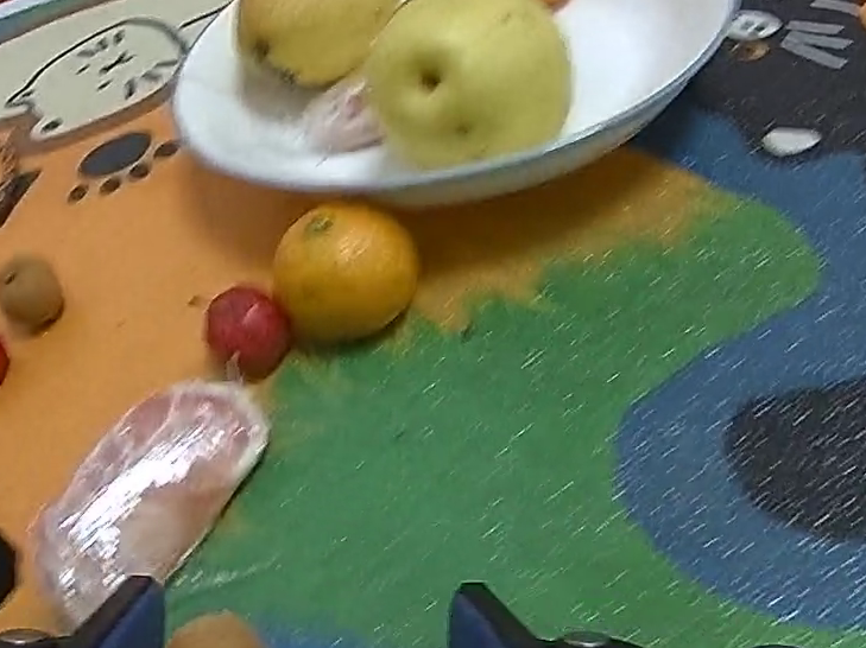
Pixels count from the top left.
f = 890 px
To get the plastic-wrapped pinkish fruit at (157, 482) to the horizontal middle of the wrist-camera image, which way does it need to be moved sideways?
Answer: Right.
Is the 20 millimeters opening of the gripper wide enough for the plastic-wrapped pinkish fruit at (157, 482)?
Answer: No.
